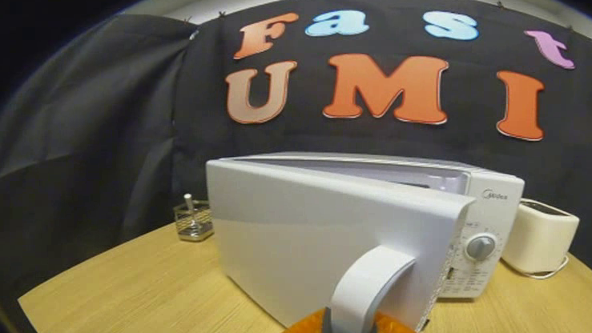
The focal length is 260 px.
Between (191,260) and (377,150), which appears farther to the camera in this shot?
(377,150)

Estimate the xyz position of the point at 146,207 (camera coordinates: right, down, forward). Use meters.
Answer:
(-0.636, 0.152, 0.970)

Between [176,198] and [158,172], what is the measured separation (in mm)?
163

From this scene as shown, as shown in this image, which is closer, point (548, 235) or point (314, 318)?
point (314, 318)

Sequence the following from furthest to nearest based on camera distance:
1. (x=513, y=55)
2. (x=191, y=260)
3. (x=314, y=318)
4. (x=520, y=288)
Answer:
(x=513, y=55) → (x=191, y=260) → (x=520, y=288) → (x=314, y=318)

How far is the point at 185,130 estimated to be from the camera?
1.06 meters

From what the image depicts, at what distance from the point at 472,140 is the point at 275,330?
0.73m

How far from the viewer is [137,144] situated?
95.1cm

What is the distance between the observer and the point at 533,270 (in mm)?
299

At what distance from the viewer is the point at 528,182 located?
55.9 centimetres

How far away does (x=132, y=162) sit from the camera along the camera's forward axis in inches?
36.87

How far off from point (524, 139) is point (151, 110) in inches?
53.46

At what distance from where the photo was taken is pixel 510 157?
58.4 centimetres

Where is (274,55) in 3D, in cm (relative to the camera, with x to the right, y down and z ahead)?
(-9.8, -46.9, 88.1)

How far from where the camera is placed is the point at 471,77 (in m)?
0.62

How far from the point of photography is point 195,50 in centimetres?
103.6

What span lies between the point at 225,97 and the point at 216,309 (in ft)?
2.88

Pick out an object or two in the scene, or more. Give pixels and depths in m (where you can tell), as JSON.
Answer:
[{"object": "white toaster", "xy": [539, 237], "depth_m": 0.296}, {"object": "round dial", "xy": [481, 246], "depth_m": 0.248}, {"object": "small wire holder", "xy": [194, 221]}, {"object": "wooden table", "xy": [151, 309], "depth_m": 0.291}, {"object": "white microwave", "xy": [481, 201]}]
